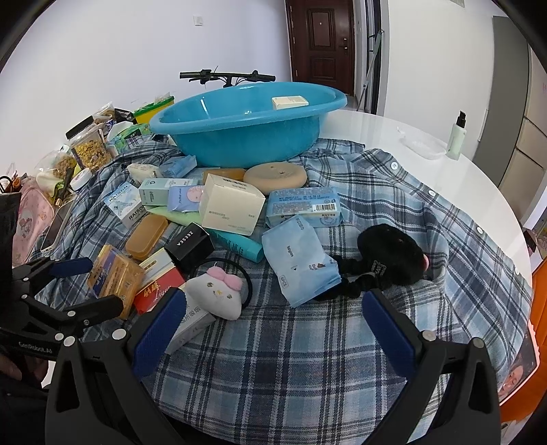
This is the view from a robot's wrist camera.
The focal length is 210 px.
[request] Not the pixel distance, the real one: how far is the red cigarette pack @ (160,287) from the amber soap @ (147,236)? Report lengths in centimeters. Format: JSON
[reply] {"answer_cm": 8.7}
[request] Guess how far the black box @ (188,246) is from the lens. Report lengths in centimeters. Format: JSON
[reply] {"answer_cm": 19.2}
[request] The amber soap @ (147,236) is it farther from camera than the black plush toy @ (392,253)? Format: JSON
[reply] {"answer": true}
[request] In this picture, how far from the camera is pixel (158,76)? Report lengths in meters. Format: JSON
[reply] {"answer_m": 0.787}
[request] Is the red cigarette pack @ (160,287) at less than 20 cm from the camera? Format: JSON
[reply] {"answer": true}
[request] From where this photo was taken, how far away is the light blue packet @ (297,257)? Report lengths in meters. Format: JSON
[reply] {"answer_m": 0.159}
